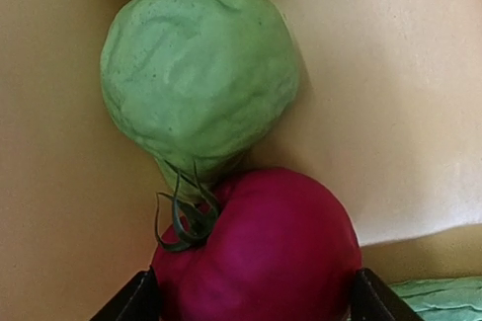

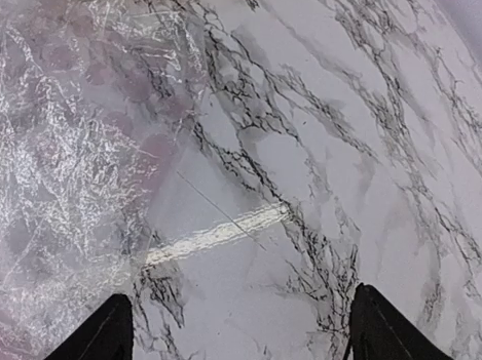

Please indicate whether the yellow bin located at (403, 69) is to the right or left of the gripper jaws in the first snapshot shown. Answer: Right
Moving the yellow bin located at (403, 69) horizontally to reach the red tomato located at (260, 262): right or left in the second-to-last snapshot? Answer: Left
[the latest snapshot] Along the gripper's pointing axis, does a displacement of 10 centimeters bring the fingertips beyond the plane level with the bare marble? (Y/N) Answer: N
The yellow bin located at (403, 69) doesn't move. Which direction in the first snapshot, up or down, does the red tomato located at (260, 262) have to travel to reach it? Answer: Up
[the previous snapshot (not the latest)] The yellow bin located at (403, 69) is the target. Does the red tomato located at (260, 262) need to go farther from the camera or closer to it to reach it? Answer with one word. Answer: Farther
